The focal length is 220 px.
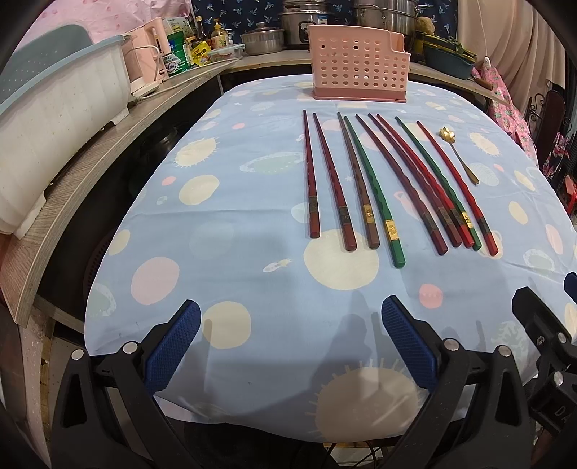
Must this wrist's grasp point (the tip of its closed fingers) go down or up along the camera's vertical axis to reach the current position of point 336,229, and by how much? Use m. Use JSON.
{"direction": "up", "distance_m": 0.038}

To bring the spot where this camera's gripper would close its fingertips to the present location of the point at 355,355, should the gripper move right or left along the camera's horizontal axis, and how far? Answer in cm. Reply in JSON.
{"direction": "right", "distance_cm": 3.9}

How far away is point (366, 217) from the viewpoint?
6.70 inches

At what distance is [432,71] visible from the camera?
1.621ft

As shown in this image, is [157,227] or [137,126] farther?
[137,126]

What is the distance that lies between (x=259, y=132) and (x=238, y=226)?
6.40 inches

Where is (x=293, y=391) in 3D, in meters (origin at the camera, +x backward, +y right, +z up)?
(-0.102, 0.002, -0.089)

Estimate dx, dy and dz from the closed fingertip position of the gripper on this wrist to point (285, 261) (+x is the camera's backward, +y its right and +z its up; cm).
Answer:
(-2.8, -0.3, 1.5)

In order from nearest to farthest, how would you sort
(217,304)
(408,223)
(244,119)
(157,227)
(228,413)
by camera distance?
(228,413)
(217,304)
(408,223)
(157,227)
(244,119)

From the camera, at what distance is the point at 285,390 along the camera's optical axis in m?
0.10

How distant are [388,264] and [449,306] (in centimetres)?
5.7

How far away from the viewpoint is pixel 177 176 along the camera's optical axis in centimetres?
24.1

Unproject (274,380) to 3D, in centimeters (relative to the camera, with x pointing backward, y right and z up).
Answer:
(-10.8, -0.8, -8.4)

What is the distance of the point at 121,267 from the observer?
168 millimetres

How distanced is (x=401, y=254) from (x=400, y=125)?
0.735 feet

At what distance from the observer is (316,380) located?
10.5 centimetres

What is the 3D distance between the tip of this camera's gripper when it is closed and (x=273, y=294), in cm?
1.7

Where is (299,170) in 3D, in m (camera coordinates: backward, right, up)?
(-0.219, 0.010, 0.065)

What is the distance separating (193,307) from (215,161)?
19.6 cm

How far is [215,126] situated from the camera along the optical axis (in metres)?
0.32

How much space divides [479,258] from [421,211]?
6.9 centimetres

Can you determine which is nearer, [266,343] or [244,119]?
[266,343]

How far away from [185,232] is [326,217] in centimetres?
12.4

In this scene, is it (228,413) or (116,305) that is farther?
(116,305)

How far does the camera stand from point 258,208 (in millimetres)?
192

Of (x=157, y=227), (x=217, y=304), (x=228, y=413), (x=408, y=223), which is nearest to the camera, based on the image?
(x=228, y=413)

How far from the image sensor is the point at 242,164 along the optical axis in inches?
9.32
